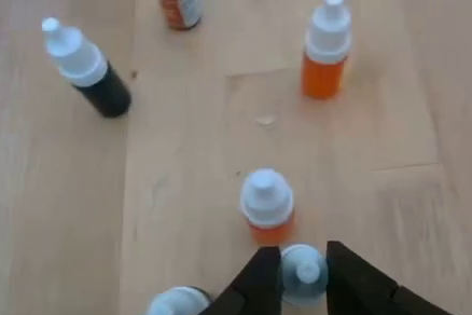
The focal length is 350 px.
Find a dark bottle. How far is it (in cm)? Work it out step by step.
Location: (85, 68)
Endpoints: (69, 81), (100, 50)
Apparent size = √((100 - 69)² + (81 - 50)²) = 44 px
Physical size ≈ 1.8 cm
Depth = focal length × physical size / apparent size = 350 × 1.8 / 44 = 14.3 cm
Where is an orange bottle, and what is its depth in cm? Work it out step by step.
Location: (329, 36)
Endpoints: (305, 46), (348, 51)
Apparent size = √((348 - 305)² + (51 - 46)²) = 43 px
Physical size ≈ 1.7 cm
Depth = focal length × physical size / apparent size = 350 × 1.7 / 43 = 13.8 cm
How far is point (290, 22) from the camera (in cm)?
18.2
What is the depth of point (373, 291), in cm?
7.2
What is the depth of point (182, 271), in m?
0.140
